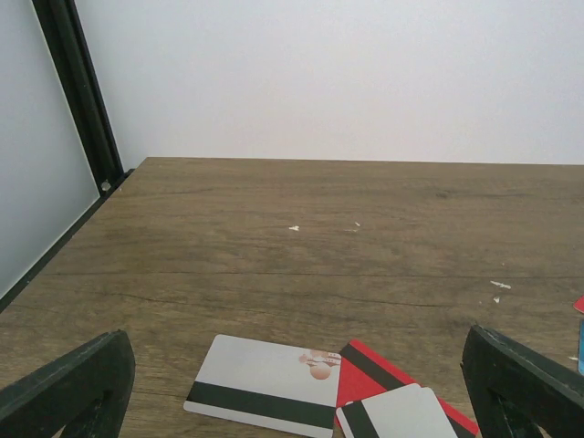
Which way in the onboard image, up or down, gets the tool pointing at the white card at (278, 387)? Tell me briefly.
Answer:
Down, toward the white card at (278, 387).
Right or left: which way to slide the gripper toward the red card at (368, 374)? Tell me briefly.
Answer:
right
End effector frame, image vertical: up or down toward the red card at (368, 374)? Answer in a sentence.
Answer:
Move the hand down.
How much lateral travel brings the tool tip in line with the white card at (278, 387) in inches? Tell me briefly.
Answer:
Close to 0.4 inches to the left.
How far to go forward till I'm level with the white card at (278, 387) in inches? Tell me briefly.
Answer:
Roughly 3.2 inches ahead of the tips.
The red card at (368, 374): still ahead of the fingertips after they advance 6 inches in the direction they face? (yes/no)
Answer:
No
